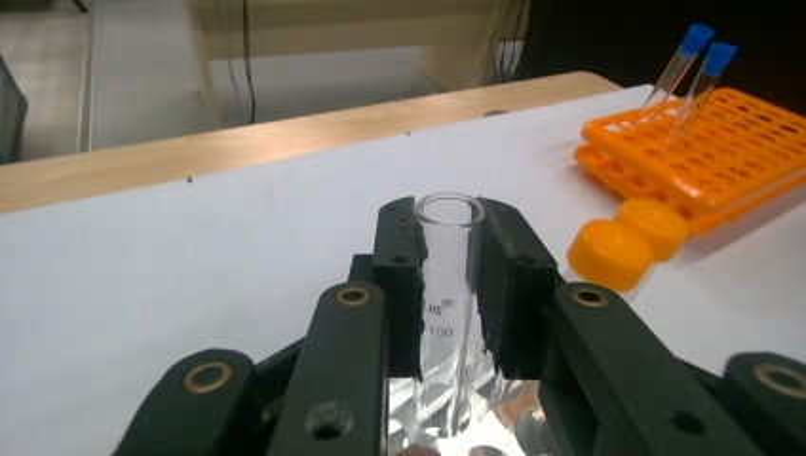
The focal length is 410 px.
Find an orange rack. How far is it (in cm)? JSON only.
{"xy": [715, 171], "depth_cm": 31.4}
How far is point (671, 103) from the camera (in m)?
0.404
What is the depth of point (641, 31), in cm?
115.1
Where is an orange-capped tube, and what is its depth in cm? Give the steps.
Position in the image: (611, 255)
Endpoints: (576, 238), (645, 273)
Size in pixels = √((645 - 576)² + (273 - 238)²) = 77 px
Physical size ≈ 2.0 cm
Distance from the camera = focal length × physical size / size in pixels = 410 × 2.0 / 77 = 10.6 cm
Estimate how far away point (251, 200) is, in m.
0.310
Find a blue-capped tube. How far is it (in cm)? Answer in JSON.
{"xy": [698, 37], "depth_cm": 30.5}
